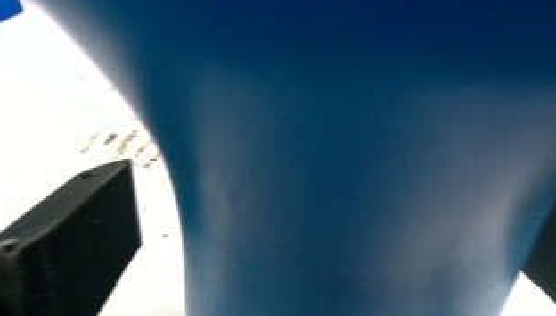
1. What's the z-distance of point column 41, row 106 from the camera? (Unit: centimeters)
I'd estimate 26.0 cm.
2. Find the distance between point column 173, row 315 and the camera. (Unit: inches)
I'd estimate 5.9 in.
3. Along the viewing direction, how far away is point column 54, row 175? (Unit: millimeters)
It's 209 mm away.
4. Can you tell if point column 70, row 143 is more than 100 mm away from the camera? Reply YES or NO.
YES
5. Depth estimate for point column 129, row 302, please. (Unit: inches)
Point column 129, row 302 sits about 6.1 in away.
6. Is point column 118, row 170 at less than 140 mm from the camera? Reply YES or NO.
YES
